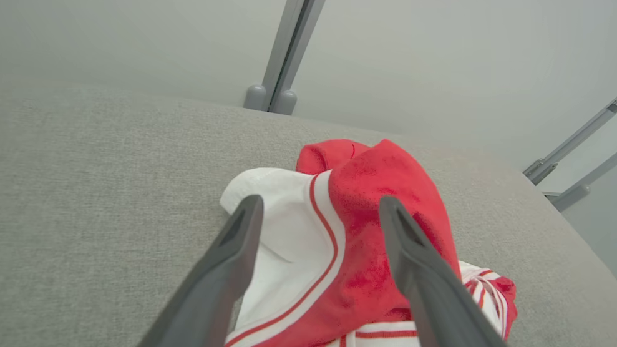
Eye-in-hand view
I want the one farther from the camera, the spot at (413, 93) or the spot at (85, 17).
The spot at (413, 93).
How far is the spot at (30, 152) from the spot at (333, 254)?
230 mm.
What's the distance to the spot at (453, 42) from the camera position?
669 mm.
